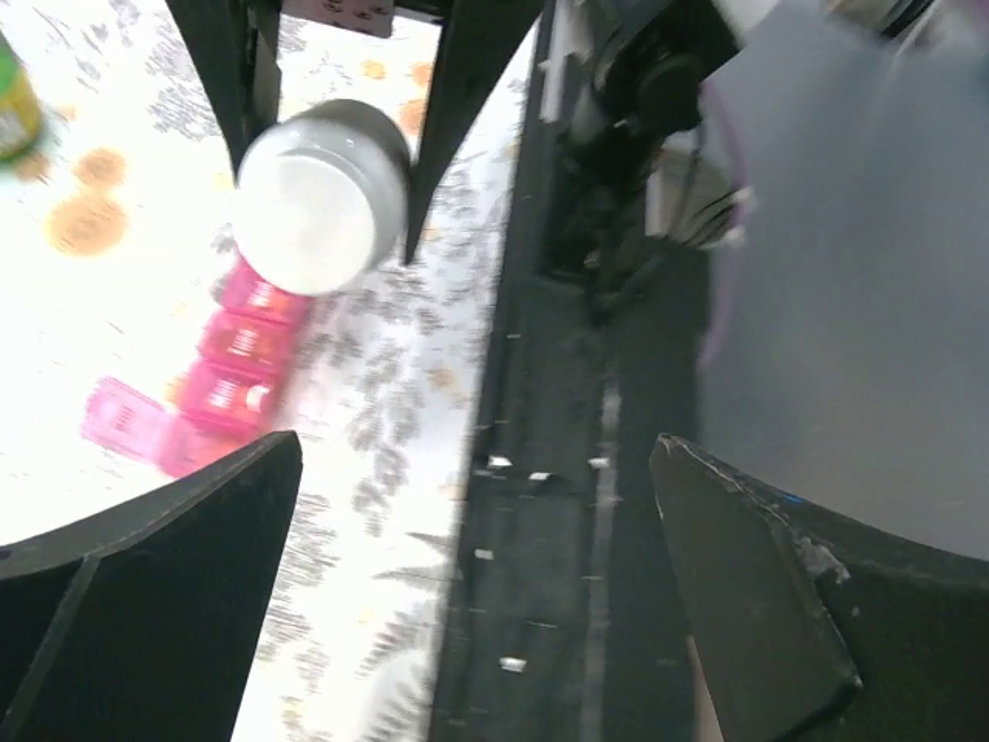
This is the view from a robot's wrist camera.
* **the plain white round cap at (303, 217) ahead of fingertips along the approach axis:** 2.1 inches
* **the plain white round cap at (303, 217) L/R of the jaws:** Left
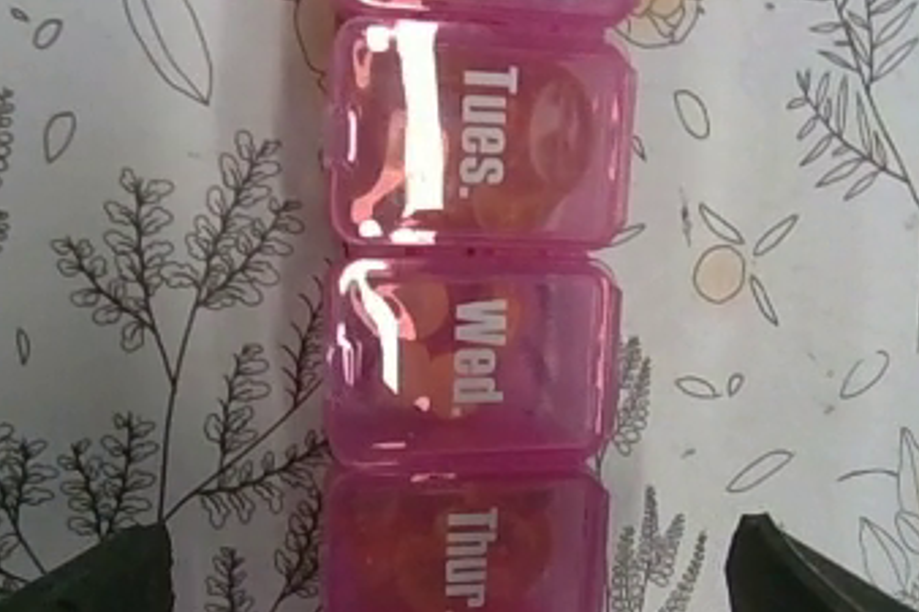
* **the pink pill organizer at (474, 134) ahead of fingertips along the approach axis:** 1.2 inches
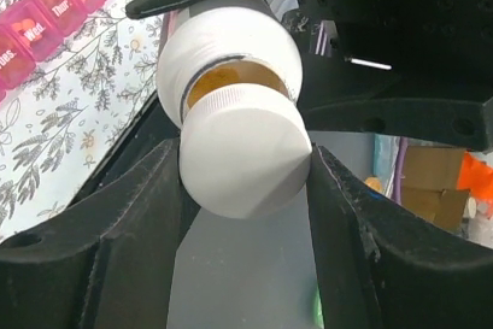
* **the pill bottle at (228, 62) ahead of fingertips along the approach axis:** 0.8 inches
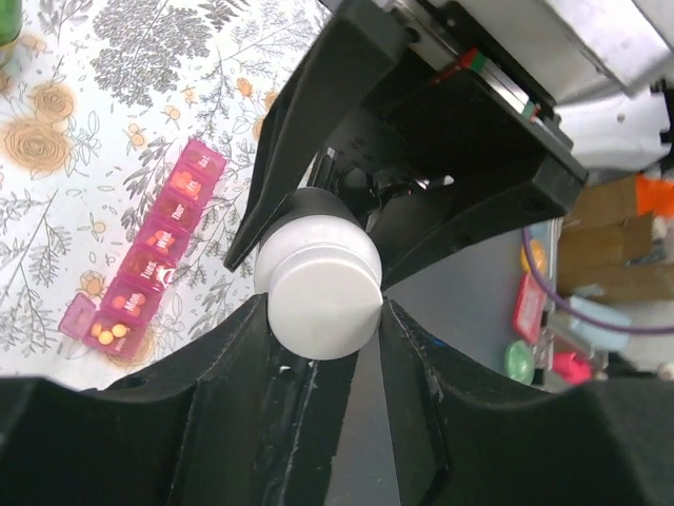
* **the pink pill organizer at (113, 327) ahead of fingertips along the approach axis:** 3.2 inches
